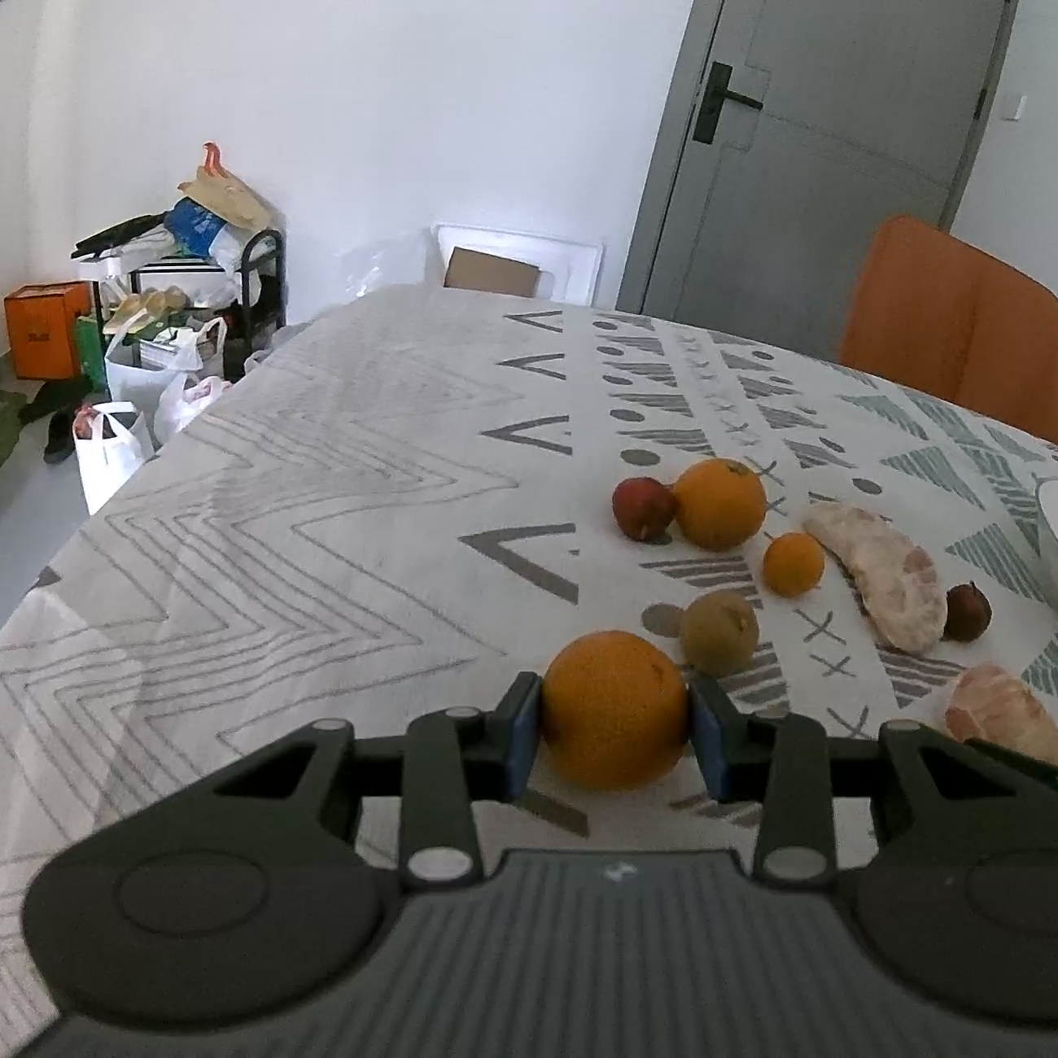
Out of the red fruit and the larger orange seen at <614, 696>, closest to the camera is the larger orange.
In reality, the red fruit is 2.5 centimetres wide.
